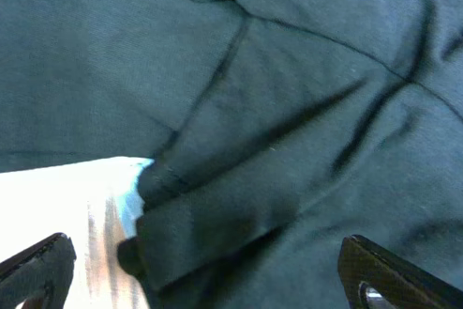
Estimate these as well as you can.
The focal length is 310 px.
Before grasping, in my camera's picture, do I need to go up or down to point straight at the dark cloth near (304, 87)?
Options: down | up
up

